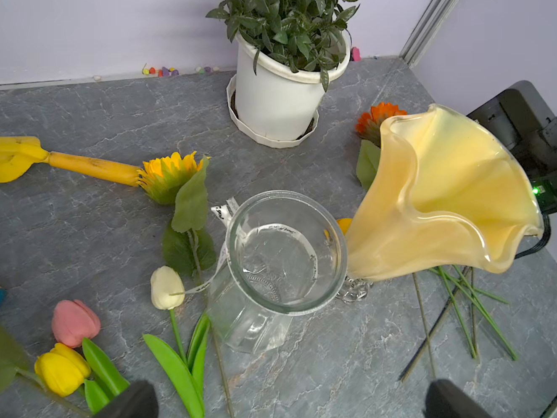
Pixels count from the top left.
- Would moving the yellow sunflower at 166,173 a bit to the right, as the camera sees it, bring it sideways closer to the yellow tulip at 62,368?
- No
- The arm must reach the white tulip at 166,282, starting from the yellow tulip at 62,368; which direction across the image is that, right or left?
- Right
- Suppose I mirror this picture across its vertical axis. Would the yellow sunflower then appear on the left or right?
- Right
